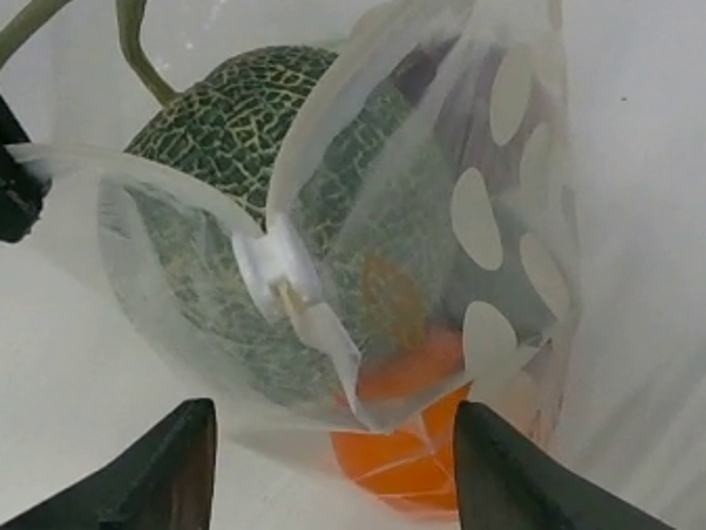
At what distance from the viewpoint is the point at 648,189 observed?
38.2cm

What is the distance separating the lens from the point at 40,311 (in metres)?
0.395

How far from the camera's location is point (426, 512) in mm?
341

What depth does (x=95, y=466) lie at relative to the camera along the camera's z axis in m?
0.365

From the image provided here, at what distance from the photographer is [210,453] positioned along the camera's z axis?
0.486 feet

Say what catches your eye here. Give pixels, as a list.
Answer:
- bag [501, 116]
- orange [396, 440]

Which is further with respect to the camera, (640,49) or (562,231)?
(640,49)

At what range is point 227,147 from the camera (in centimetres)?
23.8

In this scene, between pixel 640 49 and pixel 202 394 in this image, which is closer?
pixel 202 394

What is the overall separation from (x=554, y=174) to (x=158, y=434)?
0.291m

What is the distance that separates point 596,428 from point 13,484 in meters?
0.261

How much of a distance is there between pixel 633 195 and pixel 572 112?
51mm

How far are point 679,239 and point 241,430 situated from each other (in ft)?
0.704

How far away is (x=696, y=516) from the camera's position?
329mm

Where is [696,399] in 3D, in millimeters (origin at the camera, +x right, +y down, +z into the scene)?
(146, 57, 346)

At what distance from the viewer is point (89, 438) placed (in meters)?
0.370

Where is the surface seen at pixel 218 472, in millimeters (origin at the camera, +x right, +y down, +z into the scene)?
(-59, 92, 357)
